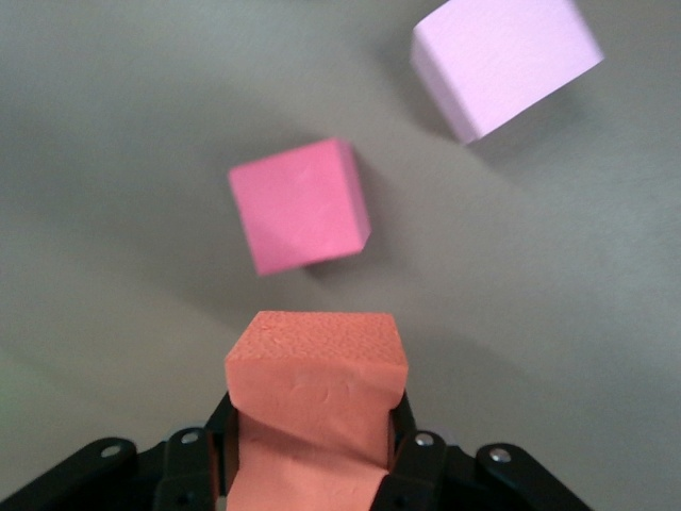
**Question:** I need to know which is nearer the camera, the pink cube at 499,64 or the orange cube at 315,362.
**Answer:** the orange cube

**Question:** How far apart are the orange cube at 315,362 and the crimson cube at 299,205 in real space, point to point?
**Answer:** 10.7 centimetres

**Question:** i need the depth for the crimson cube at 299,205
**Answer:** 21.5 centimetres

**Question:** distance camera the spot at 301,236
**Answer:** 21.9 centimetres

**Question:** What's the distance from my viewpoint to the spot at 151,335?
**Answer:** 31.6 centimetres

